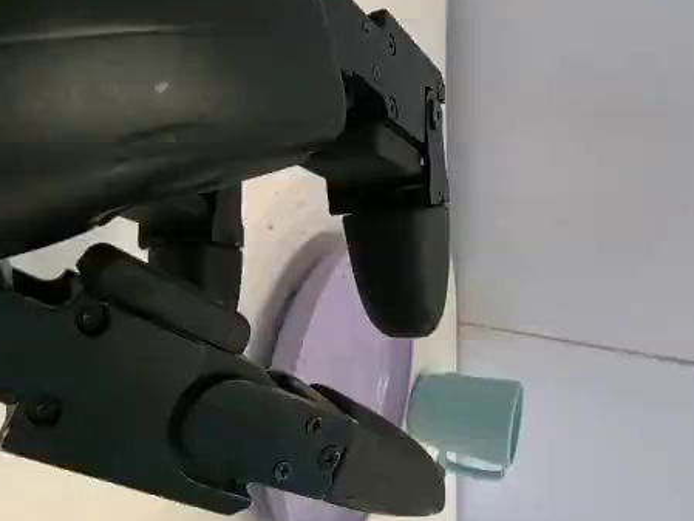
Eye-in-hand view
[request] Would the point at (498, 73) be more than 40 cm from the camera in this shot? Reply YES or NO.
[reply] YES.
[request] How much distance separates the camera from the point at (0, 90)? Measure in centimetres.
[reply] Around 5.6 cm.
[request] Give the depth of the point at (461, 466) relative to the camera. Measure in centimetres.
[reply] Around 59.0 cm.
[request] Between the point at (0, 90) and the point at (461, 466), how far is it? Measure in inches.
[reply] Around 23.4 in.
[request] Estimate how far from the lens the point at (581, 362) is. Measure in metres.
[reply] Around 0.650 m.
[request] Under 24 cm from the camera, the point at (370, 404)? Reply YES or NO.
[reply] NO.
